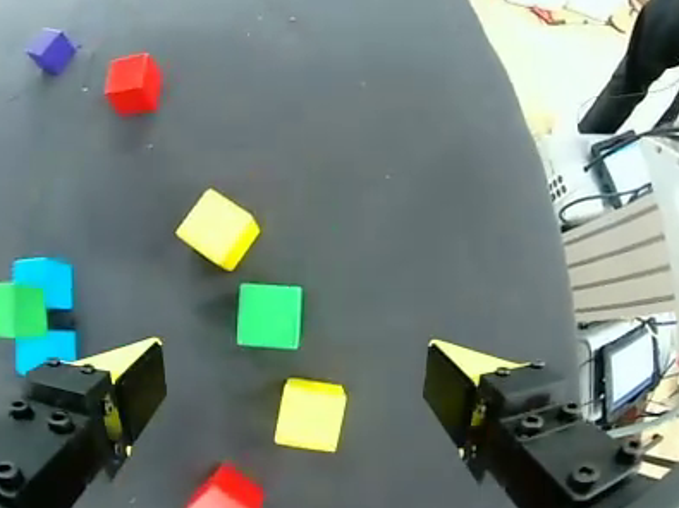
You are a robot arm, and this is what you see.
### Say the depth of the surface at (186,404). I need it in centimetres. Roughly is fine.
19 cm

### How much distance separates the camera from the blue cubes near (47,275), in centimetres? Roughly is fine.
16 cm

### At what distance from the camera does the surface at (468,213) appear, in centimetres? Roughly is fine.
22 cm

### I want to know how far the surface at (181,472) is from the camera. I need it in centimetres. Roughly is fine.
18 cm

### The surface at (45,297) and the surface at (52,122): which is further from the camera?
the surface at (52,122)

### Depth reading at the surface at (98,450), in centimetres? Roughly is fine.
6 cm

### Range to the surface at (19,335), in centimetres? Roughly is fine.
13 cm

